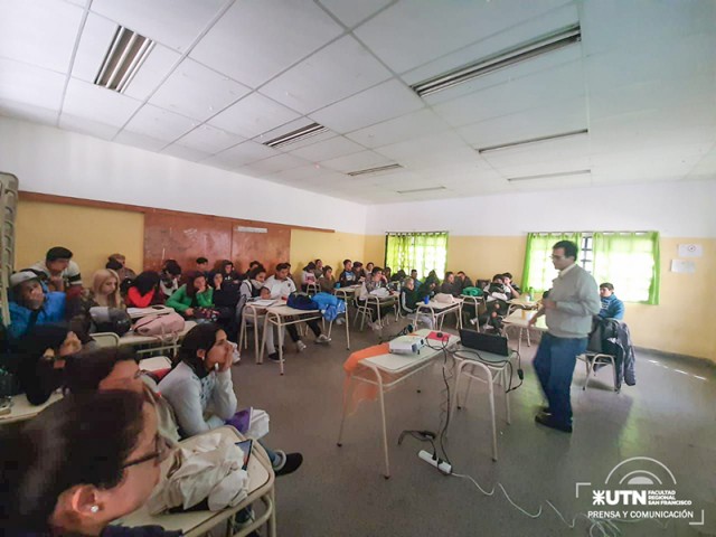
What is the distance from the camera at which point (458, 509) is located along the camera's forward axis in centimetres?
164

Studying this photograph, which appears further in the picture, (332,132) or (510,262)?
(510,262)

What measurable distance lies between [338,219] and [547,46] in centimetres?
645

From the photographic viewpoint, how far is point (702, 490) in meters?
1.84

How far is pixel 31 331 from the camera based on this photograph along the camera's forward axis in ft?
5.52

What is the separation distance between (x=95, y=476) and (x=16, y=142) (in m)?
5.30

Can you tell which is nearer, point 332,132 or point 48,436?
point 48,436

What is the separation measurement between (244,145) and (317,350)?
10.6 ft

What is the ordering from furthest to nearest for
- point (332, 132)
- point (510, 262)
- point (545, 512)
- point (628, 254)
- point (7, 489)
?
point (510, 262)
point (628, 254)
point (332, 132)
point (545, 512)
point (7, 489)

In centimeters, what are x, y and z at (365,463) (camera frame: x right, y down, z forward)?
(5, 139, 197)

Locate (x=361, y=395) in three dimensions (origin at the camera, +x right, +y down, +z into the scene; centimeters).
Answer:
(3, 101, 221)

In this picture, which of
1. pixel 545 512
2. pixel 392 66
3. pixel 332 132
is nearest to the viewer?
pixel 545 512

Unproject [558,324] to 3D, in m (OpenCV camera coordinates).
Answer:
(1.76, 0.50, 2.43)

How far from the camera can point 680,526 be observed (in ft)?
5.32

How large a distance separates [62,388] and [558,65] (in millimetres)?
3871

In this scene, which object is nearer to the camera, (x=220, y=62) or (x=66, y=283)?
(x=220, y=62)

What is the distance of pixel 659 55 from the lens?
1900mm

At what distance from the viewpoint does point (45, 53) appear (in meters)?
2.18

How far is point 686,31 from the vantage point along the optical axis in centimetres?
170

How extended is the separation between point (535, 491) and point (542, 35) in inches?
117

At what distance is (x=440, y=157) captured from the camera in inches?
164

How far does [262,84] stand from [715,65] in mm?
3440

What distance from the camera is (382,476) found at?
6.12 ft
